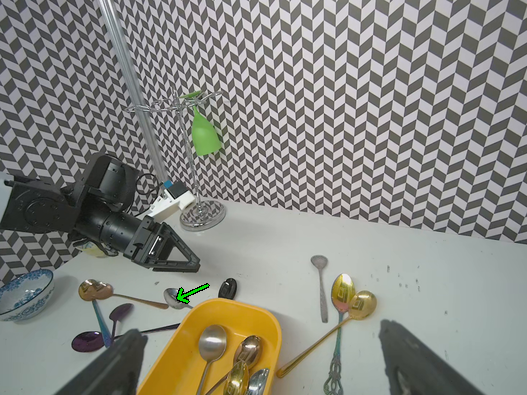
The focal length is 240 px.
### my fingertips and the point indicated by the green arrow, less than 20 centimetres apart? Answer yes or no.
no

